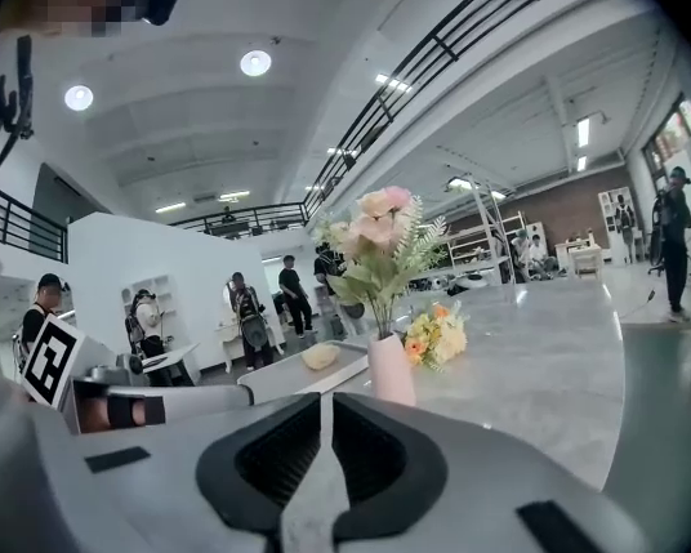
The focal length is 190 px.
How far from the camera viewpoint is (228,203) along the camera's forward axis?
5.151 metres

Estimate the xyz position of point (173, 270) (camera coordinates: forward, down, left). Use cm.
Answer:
(252.2, -16.7, 278.6)

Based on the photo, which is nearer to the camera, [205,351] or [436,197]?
[205,351]

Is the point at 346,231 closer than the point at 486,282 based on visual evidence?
Yes

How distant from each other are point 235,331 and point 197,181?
14.898ft

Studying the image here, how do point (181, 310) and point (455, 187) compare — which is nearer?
point (181, 310)

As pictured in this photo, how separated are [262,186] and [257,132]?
191.9cm

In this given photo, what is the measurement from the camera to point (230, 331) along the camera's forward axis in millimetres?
2830

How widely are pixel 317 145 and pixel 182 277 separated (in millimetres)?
4228

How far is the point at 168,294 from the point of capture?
94.29 inches

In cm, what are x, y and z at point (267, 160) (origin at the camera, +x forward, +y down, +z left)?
(479.6, -324.7, 207.4)

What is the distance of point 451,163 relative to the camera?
119.36 inches

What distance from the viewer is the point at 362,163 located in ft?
9.364

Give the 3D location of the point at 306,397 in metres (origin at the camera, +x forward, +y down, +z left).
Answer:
(0.090, 0.064, 0.020)

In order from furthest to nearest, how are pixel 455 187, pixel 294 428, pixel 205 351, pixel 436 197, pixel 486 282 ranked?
pixel 436 197 > pixel 455 187 > pixel 205 351 > pixel 486 282 > pixel 294 428

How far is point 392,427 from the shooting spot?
6.1 centimetres

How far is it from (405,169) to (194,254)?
379.9 cm

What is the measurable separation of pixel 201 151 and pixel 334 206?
3651 millimetres

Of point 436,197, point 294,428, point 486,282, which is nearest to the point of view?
point 294,428

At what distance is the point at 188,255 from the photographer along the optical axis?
2726 mm

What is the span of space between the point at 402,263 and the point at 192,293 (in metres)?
3.513

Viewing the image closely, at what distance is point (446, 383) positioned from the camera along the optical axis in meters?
0.281

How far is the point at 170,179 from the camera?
12.721 feet
